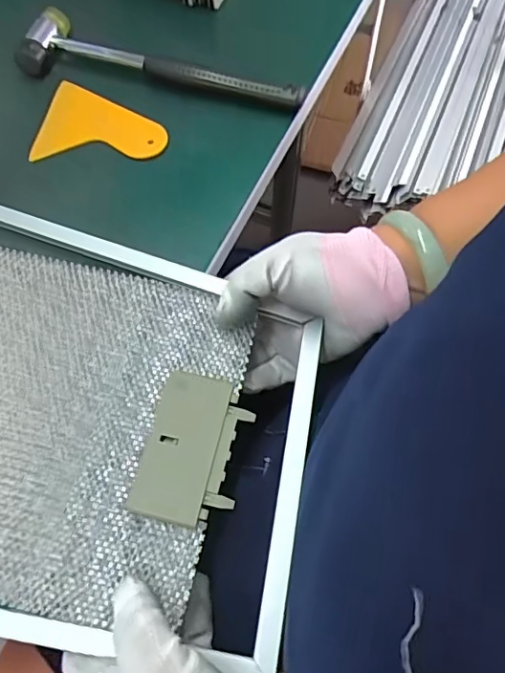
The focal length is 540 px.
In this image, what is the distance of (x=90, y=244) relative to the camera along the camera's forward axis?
366 millimetres

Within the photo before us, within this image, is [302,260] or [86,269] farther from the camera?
[86,269]

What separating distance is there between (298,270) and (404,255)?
2.50 inches

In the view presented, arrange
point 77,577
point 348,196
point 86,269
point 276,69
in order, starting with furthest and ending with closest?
point 276,69, point 348,196, point 86,269, point 77,577

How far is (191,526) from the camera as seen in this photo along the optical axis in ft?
0.973

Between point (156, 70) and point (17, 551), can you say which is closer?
point (17, 551)

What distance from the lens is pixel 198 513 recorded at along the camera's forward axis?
0.982ft

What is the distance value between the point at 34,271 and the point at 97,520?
0.169m

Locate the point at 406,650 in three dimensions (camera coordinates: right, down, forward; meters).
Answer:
(0.037, 0.077, 0.131)

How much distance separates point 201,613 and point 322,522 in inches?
5.06

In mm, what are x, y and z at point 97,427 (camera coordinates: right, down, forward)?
(-93, 54, 321)

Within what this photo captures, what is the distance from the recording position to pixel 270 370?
0.367 metres

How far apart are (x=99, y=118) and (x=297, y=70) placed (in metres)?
0.489

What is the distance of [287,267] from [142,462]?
0.460ft

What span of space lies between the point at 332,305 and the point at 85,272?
16.5cm

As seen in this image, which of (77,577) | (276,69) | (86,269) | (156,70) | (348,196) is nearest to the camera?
(77,577)

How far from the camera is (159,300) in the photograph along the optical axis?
354 millimetres

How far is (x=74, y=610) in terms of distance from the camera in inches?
10.81

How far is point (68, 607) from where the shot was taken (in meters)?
0.275

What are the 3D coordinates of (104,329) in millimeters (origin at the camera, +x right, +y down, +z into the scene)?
(-95, -5, 347)

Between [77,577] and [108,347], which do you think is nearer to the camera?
[77,577]

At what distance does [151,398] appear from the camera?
0.330m

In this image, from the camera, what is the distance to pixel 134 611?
24.9 cm
